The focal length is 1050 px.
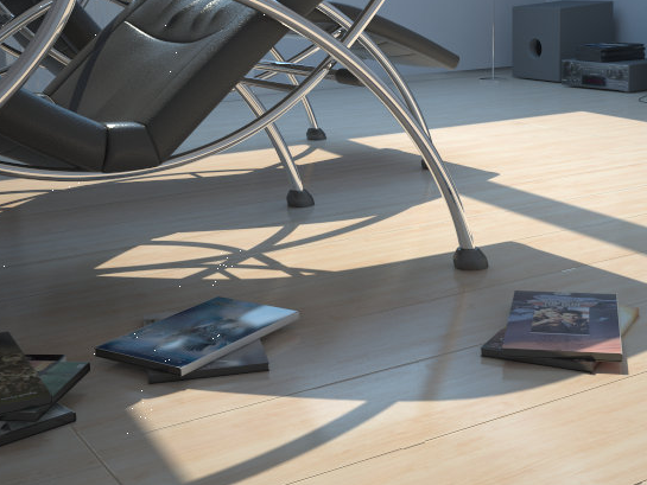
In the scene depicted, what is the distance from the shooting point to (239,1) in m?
1.86

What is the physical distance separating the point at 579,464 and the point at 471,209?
4.81ft

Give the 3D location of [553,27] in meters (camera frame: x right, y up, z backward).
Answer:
(1.25, 1.16, -5.58)

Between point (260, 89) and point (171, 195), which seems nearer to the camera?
point (171, 195)

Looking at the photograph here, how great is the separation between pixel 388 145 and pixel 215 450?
2475 mm

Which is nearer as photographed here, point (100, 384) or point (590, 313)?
point (100, 384)

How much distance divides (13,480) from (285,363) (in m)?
0.50

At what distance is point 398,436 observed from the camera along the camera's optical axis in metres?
1.46

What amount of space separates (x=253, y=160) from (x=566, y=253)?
4.95ft

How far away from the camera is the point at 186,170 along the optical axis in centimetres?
345

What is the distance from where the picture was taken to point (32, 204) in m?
3.01

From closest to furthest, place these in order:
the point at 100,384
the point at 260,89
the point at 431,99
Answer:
the point at 100,384 → the point at 431,99 → the point at 260,89

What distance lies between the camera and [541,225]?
2579mm

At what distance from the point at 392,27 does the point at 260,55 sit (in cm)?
137

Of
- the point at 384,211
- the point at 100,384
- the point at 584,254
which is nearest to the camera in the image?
the point at 100,384

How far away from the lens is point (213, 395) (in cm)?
163

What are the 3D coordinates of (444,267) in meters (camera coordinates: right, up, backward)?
(0.26, -0.05, -2.26)

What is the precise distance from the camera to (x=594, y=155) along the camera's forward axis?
137 inches

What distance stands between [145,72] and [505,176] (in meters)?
1.39

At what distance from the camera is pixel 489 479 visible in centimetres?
133

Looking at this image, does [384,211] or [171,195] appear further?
[171,195]

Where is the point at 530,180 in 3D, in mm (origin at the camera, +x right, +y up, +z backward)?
(618, 184, -3114)

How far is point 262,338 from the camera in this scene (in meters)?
1.87
